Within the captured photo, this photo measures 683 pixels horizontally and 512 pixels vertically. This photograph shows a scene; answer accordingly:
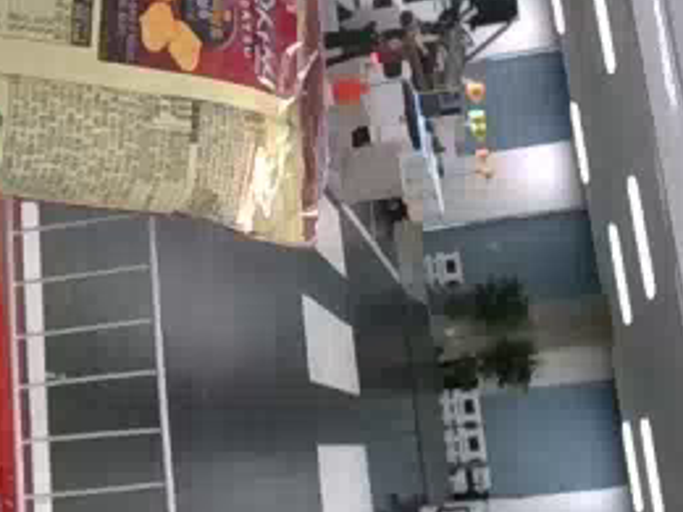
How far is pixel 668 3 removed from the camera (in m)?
0.483

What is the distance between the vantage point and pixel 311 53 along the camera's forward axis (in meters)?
0.543

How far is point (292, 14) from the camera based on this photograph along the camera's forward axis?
0.528 metres

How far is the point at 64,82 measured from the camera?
1.437ft

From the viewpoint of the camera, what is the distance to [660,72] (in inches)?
18.78

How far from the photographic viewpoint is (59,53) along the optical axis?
436mm
